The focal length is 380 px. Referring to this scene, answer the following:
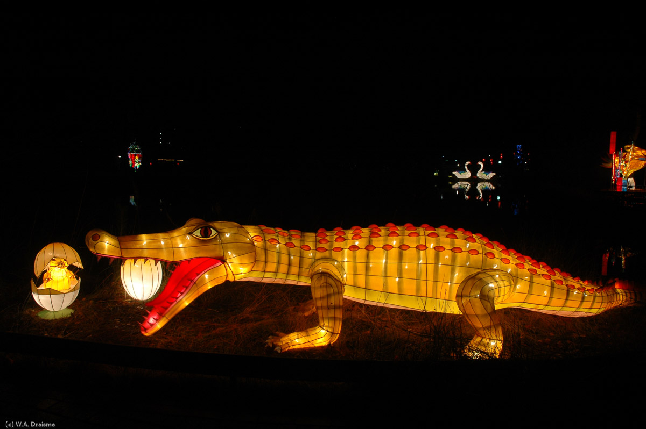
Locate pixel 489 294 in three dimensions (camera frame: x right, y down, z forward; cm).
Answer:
(111, 54, 253)

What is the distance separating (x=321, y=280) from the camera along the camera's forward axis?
102 inches

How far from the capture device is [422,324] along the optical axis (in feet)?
10.9

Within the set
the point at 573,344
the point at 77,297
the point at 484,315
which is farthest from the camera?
the point at 77,297

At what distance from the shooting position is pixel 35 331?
318cm

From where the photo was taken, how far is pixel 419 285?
2.66 meters

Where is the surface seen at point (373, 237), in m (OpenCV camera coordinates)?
(0.37, 0.17, 2.80)

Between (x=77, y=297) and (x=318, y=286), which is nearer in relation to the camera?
(x=318, y=286)

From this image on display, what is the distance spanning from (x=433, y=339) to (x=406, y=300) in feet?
1.28

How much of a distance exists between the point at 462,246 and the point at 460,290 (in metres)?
0.32

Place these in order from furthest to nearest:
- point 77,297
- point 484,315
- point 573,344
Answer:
point 77,297 > point 573,344 > point 484,315

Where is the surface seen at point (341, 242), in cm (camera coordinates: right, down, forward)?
(14, 21, 284)

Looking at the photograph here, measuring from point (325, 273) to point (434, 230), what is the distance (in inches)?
35.2

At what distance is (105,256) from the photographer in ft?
7.84

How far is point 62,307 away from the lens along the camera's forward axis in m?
3.38

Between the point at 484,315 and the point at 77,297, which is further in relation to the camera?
the point at 77,297

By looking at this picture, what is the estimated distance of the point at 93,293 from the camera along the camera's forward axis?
4012mm

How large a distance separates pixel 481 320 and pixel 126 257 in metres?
2.36

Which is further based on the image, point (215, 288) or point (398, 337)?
point (215, 288)

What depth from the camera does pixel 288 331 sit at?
10.6 feet

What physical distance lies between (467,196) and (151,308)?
47.2 ft

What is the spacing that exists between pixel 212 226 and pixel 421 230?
153 centimetres

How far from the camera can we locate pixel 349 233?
115 inches
